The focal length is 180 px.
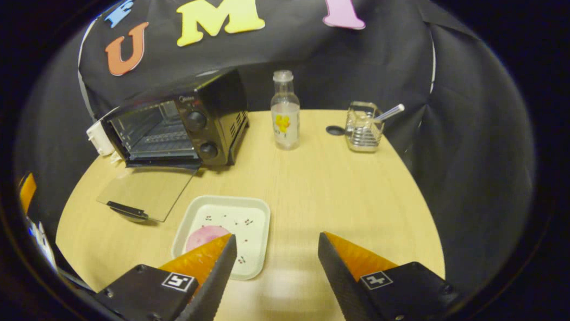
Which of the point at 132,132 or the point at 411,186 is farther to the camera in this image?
the point at 132,132

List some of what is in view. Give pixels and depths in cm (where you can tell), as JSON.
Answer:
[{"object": "small wire basket", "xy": [362, 130]}, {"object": "pale tray", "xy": [251, 209], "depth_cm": 27.3}, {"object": "bottle", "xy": [285, 113], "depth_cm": 34.4}]

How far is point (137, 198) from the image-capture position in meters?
0.292

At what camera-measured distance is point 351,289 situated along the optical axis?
0.204 ft

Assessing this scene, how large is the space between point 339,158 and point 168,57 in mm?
759

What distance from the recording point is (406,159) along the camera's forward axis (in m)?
0.769

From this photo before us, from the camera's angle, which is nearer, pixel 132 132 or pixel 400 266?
pixel 400 266

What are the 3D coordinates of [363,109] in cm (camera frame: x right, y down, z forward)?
(20.8, -15.3, 40.6)

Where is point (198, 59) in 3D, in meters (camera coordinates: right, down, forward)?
(-0.319, -0.448, 0.496)

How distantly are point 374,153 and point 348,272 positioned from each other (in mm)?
363

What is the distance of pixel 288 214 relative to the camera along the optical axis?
0.264m

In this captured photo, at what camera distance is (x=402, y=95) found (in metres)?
0.566

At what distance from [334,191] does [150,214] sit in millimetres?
368

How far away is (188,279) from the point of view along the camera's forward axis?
0.188 ft

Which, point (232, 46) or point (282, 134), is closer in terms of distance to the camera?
point (282, 134)

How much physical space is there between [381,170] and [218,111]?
0.356 metres

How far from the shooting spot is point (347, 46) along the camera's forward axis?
468 mm

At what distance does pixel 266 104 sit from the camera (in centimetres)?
64.0
